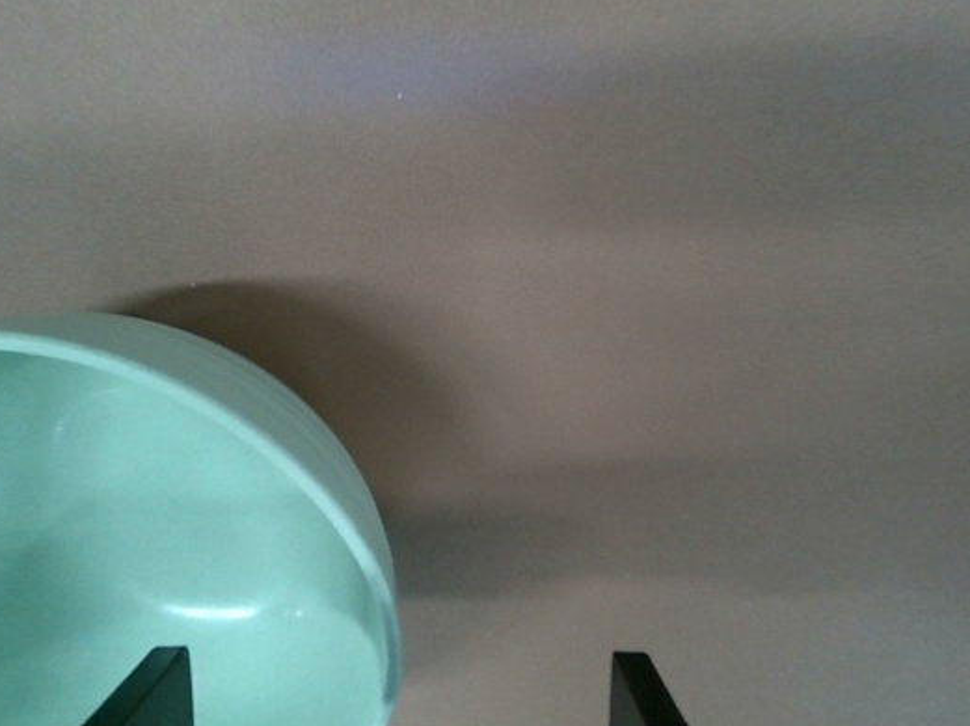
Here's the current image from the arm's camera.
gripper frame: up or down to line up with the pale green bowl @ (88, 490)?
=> up
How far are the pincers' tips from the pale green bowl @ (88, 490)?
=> 10.2 centimetres
